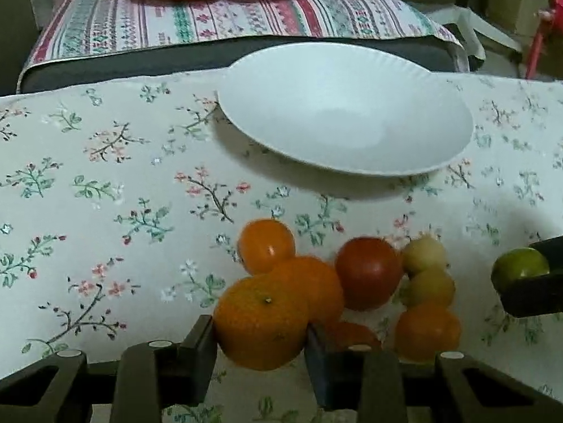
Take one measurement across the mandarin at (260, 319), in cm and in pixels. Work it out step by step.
True size ≈ 3.5 cm
Edge pixels: (254, 277), (269, 369)
Apparent size = √((269 - 254)² + (369 - 277)²) = 93 px
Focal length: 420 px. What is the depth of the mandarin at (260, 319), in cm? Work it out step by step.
Distance from the camera = focal length × true size / apparent size = 420 × 3.5 / 93 = 15.8 cm
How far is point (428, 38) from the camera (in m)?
0.487
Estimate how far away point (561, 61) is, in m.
1.381
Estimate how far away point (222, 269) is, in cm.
25.3
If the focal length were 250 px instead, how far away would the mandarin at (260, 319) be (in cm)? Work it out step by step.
Distance from the camera = focal length × true size / apparent size = 250 × 3.5 / 93 = 9.4 cm
